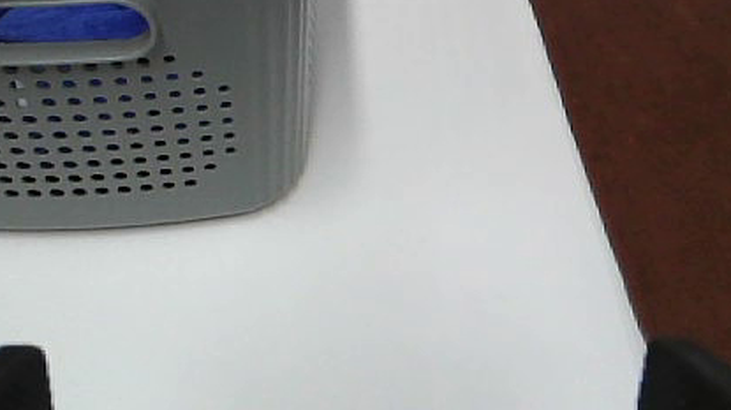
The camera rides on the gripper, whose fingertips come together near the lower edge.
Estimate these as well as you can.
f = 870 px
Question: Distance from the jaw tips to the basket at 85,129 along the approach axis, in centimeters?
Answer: roughly 26.2 cm

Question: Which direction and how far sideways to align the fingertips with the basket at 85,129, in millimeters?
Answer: left: 108 mm

